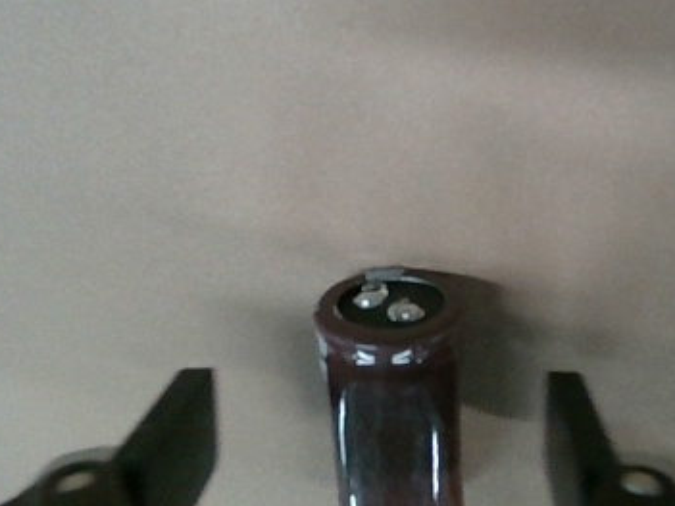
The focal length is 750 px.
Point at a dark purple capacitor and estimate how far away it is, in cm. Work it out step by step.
Pixel: (387, 324)
Edges: (333, 433), (458, 431)
Span in pixels = √((458 - 333)² + (433 - 431)²) = 125 px
True span ≈ 2.4 cm
Depth = focal length × true span / span in pixels = 750 × 2.4 / 125 = 14.4 cm
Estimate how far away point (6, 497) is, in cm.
20.9
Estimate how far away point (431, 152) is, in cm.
15.2
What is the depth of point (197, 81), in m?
0.158
